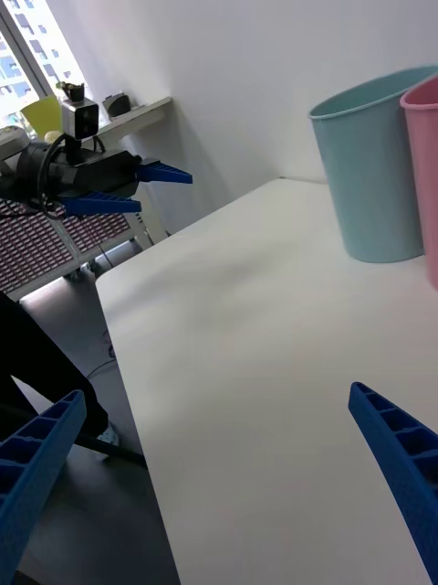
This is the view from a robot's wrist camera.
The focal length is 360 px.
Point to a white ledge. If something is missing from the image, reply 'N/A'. column 137, row 112
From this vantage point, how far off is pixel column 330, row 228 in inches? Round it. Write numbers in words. twenty-six inches
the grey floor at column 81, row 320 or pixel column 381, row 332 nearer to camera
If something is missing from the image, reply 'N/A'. pixel column 381, row 332
